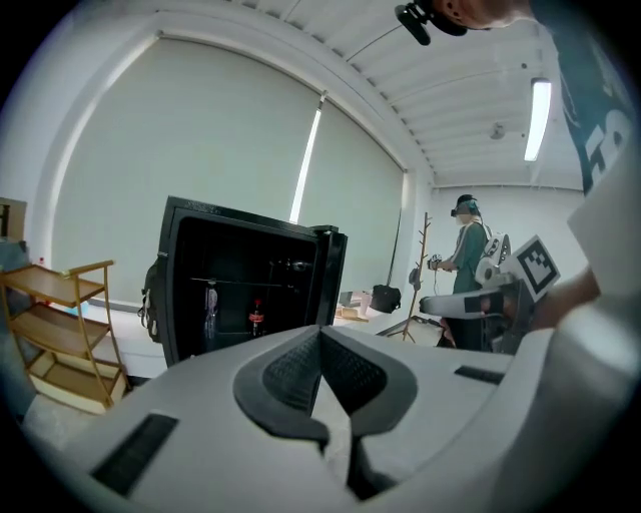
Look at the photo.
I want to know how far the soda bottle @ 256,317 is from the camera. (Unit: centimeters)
56.6 centimeters.
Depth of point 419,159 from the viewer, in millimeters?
2048 millimeters.
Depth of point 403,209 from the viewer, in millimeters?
2193 millimeters.
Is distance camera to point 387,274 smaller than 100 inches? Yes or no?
Yes.
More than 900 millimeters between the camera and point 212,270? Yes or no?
No.
